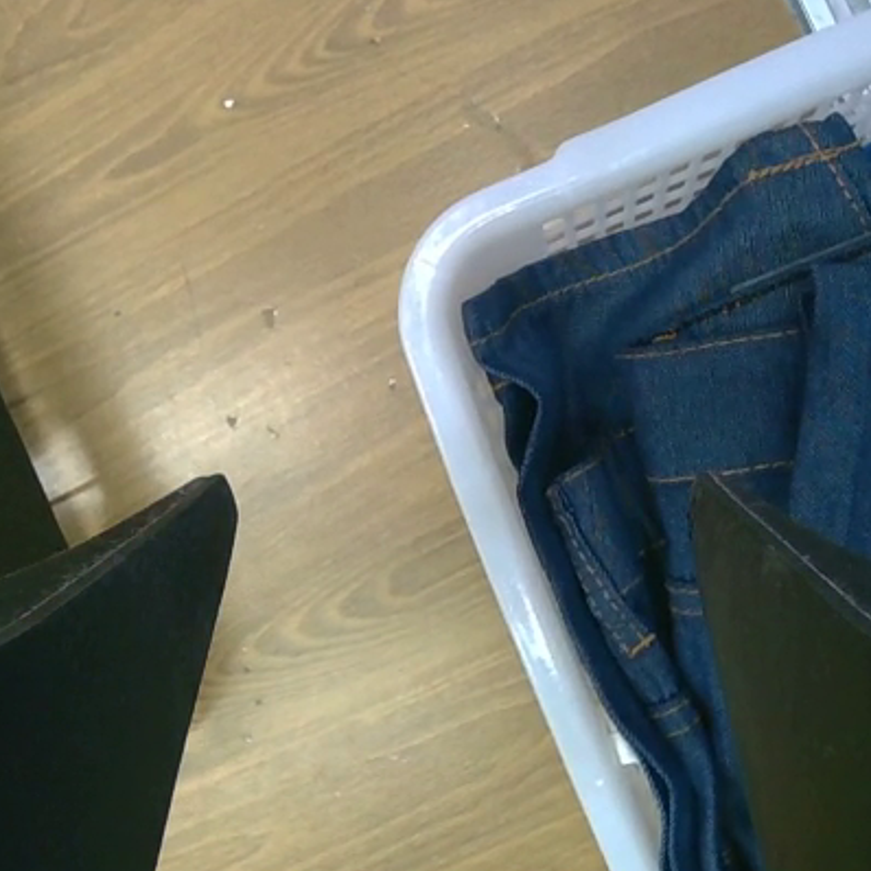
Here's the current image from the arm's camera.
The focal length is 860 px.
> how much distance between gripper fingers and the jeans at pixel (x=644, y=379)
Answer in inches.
4.6 inches.
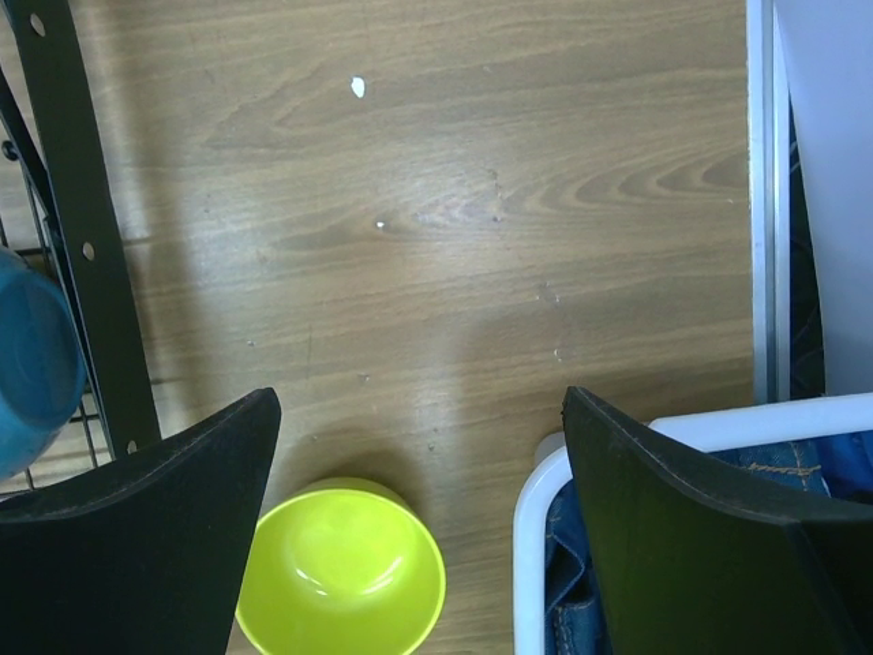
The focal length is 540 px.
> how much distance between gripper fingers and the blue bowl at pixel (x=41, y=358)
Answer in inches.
7.5 inches.
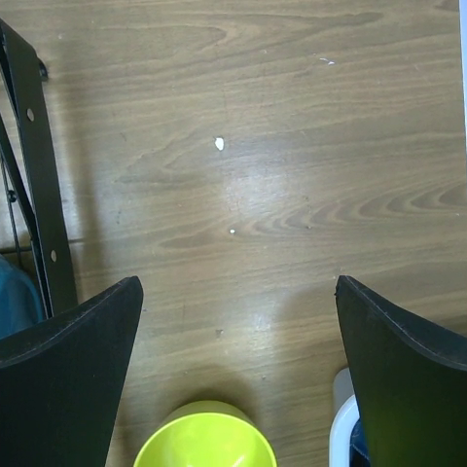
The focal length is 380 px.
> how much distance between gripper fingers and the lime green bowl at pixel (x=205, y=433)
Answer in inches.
9.7 inches.
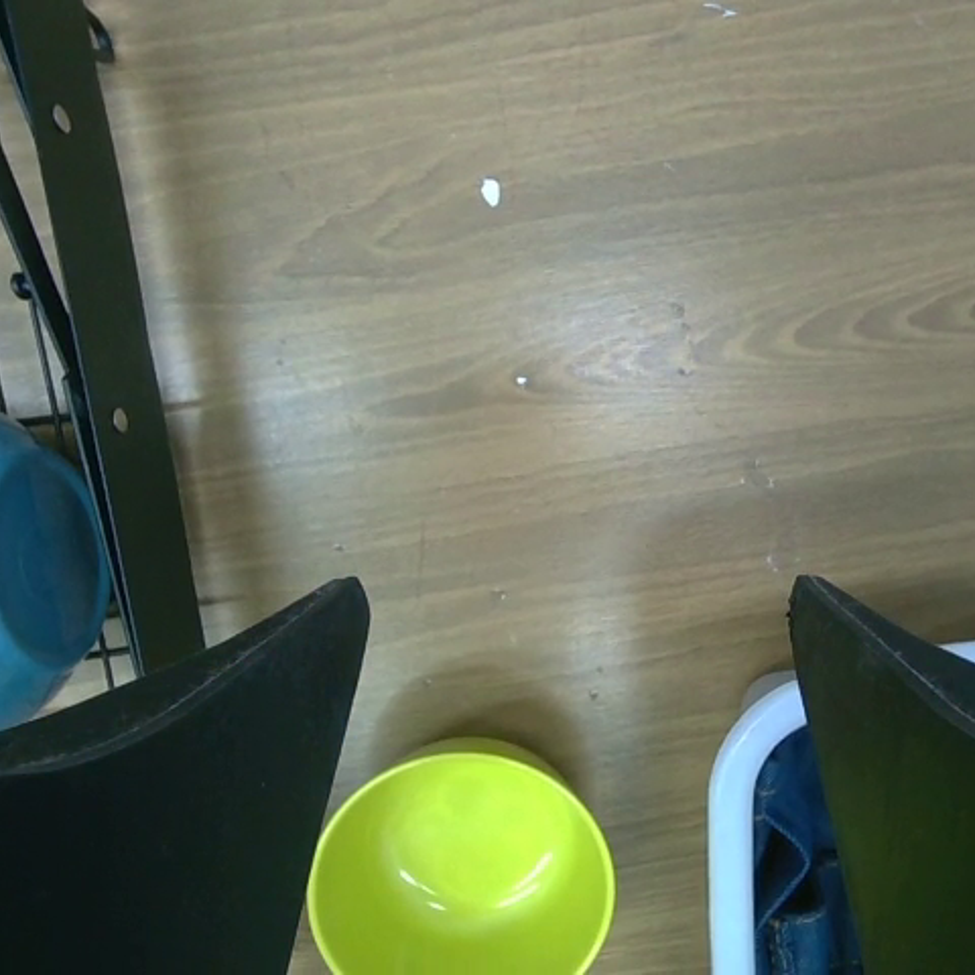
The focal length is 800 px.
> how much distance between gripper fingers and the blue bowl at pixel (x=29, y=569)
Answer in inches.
7.6 inches.
